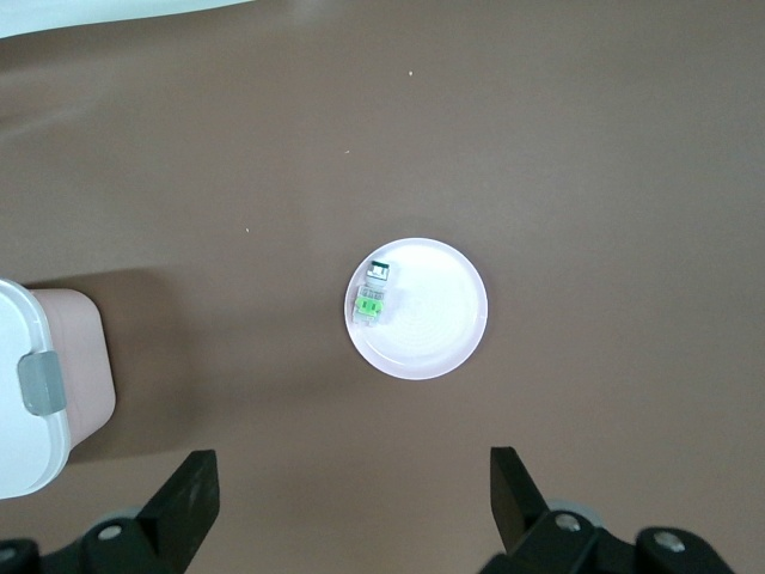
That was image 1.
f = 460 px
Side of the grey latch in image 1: left.
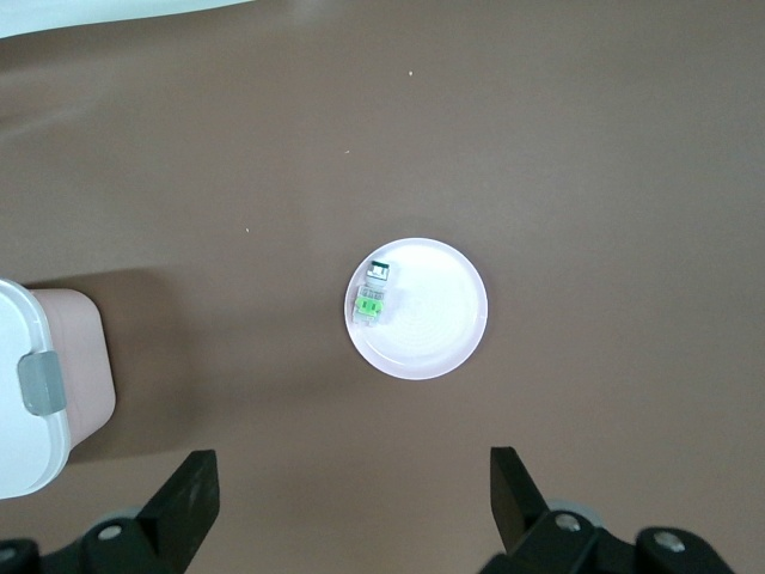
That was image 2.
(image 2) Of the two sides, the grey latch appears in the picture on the left.
